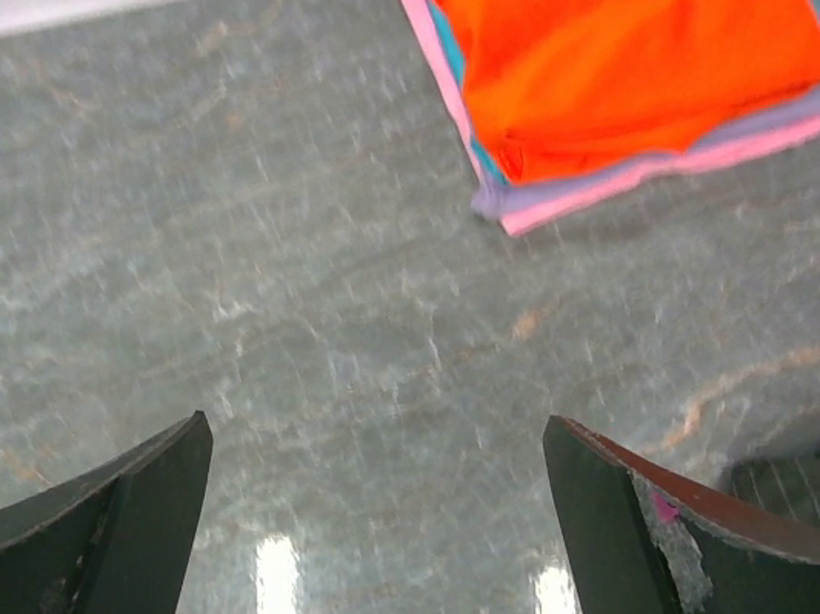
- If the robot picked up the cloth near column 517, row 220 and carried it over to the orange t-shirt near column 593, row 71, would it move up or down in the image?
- up
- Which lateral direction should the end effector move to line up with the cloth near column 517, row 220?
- right
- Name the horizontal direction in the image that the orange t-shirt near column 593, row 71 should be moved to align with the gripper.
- left
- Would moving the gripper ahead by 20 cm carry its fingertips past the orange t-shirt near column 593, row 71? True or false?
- false
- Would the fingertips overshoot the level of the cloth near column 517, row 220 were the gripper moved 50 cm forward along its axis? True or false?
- true
